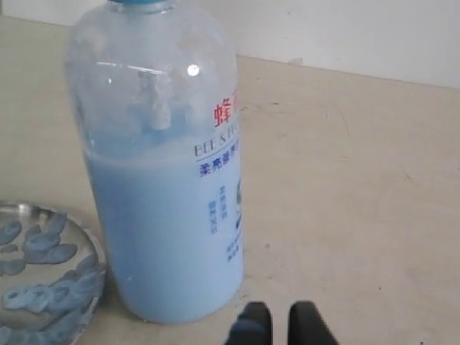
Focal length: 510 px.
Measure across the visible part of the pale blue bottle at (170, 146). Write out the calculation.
True size ~ 7.9 cm
Endpoints: (84, 150), (239, 143)
Apparent size = sqrt((239 - 84)**2 + (150 - 143)**2) = 155 px
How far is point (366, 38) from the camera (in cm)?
59.5
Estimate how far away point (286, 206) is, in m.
0.415
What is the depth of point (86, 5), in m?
0.713
